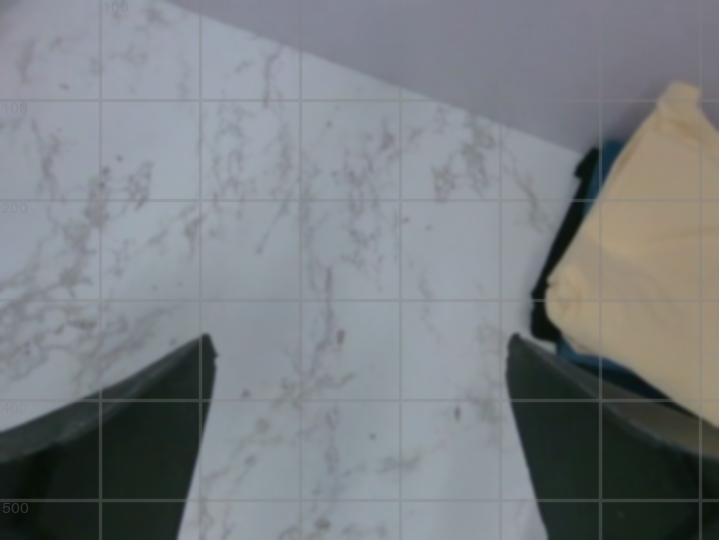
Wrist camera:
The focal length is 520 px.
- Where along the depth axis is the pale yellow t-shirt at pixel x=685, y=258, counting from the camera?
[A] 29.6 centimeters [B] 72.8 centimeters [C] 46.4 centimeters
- C
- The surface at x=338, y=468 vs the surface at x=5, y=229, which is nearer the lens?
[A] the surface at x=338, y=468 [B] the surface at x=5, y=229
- A
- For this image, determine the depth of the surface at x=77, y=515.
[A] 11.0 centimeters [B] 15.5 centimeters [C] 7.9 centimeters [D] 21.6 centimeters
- C
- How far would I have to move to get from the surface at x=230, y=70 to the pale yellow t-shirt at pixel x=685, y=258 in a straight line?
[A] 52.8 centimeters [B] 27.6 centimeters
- A
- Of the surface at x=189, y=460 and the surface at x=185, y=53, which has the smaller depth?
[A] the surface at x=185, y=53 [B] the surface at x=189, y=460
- B
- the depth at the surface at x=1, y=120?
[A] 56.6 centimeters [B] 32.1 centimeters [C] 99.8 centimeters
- A
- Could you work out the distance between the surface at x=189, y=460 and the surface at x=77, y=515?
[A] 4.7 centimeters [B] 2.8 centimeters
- A
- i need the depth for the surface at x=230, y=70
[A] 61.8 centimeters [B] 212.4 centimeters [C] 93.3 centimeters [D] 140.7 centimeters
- A
